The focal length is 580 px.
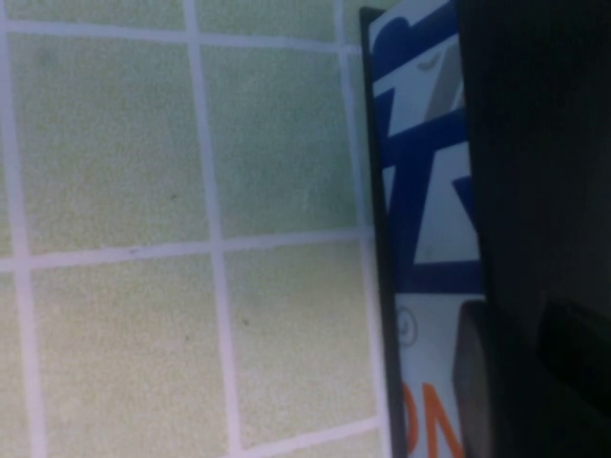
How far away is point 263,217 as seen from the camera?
0.136 m

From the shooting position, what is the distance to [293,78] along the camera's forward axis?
0.467ft

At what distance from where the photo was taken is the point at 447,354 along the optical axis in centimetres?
12.4

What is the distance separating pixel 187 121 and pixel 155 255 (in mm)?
31

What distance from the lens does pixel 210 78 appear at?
5.23 inches

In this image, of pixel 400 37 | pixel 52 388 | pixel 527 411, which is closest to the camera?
pixel 527 411

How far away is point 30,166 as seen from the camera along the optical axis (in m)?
0.115

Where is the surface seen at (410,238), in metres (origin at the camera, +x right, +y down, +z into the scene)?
(0.025, -0.001, 0.133)

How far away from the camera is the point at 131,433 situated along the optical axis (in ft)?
0.392

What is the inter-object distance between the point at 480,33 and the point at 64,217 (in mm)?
92

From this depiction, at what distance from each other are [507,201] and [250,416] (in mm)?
72

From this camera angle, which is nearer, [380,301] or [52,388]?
[52,388]

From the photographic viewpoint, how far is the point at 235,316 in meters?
0.131

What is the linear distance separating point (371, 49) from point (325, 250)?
0.172 feet

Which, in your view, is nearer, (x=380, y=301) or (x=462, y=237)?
(x=462, y=237)

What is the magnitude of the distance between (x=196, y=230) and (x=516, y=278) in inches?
2.67

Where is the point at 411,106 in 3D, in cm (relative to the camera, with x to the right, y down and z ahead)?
(2.4, -3.0, 13.1)

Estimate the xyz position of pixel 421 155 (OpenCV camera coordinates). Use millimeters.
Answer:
(26, -19, 128)

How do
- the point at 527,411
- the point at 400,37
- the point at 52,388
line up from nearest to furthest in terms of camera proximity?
the point at 527,411 → the point at 52,388 → the point at 400,37

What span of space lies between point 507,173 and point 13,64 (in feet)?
0.330

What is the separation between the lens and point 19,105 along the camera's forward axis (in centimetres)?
11.5

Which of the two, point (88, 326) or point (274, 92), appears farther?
point (274, 92)

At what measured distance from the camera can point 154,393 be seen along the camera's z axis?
122mm
